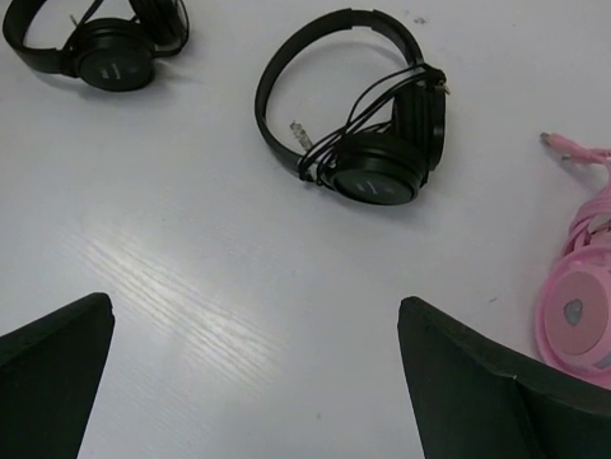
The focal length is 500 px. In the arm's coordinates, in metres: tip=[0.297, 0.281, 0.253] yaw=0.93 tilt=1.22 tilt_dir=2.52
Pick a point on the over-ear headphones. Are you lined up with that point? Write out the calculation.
Over-ear headphones: pixel (601, 323)
Spot straight below the gripper: (280, 378)
Offset right in the picture ≈ 0.193 m
Offset up in the picture ≈ 0.023 m
Picture right, in the arm's axes = (cos(yaw), sin(yaw)) = (cos(0.93), sin(0.93)) = (0.598, 0.802)
Picture up, in the arm's axes = (-sin(yaw), cos(yaw)) = (-0.802, 0.598)
Move = offset right · picture right + offset up · picture up = 0.193 · (0.598, 0.802) + 0.023 · (-0.802, 0.598) = (0.097, 0.169) m
Goal = tip + move = (0.297, 0.281) + (0.097, 0.169) = (0.394, 0.450) m
Length of the move = √(0.097² + 0.169²) = 0.195 m
Lined up (within 0.02 m)? 0.195 ≥ 0.02, so no
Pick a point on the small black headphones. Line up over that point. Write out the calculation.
Small black headphones: pixel (376, 163)
Spot straight below the gripper: (280, 378)
Offset right in the picture ≈ 0.070 m
Offset up in the picture ≈ 0.139 m
Picture right, in the arm's axes = (cos(yaw), sin(yaw)) = (cos(0.93), sin(0.93)) = (0.598, 0.802)
Picture up, in the arm's axes = (-sin(yaw), cos(yaw)) = (-0.802, 0.598)
Move = offset right · picture right + offset up · picture up = 0.070 · (0.598, 0.802) + 0.139 · (-0.802, 0.598) = (-0.070, 0.139) m
Goal = tip + move = (0.297, 0.281) + (-0.070, 0.139) = (0.227, 0.420) m
Length of the move = √((-0.070)² + 0.139²) = 0.156 m
Lined up before the move (within 0.02 m)? 0.156 ≥ 0.02, so no
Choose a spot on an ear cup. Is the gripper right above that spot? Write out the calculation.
Ear cup: pixel (112, 58)
Spot straight below the gripper: (280, 378)
Offset right in the picture ≈ -0.137 m
Offset up in the picture ≈ 0.249 m
Picture right, in the arm's axes = (cos(yaw), sin(yaw)) = (cos(0.93), sin(0.93)) = (0.598, 0.802)
Picture up, in the arm's axes = (-sin(yaw), cos(yaw)) = (-0.802, 0.598)
Move = offset right · picture right + offset up · picture up = -0.137 · (0.598, 0.802) + 0.249 · (-0.802, 0.598) = (-0.282, 0.039) m
Goal = tip + move = (0.297, 0.281) + (-0.282, 0.039) = (0.015, 0.320) m
Length of the move = √((-0.282)² + 0.039²) = 0.285 m
Lined up (within 0.02 m)? 0.285 ≥ 0.02, so no
